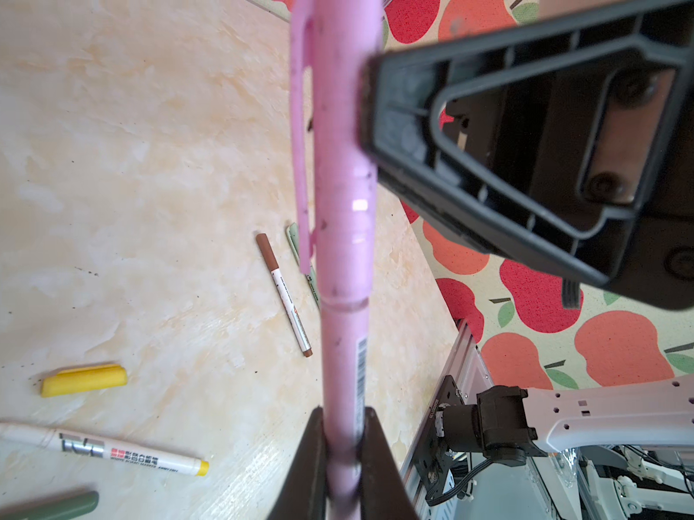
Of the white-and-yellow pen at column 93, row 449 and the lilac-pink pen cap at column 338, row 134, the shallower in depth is the lilac-pink pen cap.
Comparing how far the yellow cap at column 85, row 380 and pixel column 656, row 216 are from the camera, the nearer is pixel column 656, row 216.
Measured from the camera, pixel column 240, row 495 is 242 millimetres away.
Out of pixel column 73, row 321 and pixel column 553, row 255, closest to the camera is pixel column 553, row 255.
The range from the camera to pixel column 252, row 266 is 321 millimetres.
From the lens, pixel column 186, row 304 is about 256 millimetres away.
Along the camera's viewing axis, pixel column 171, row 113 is 305 millimetres out.
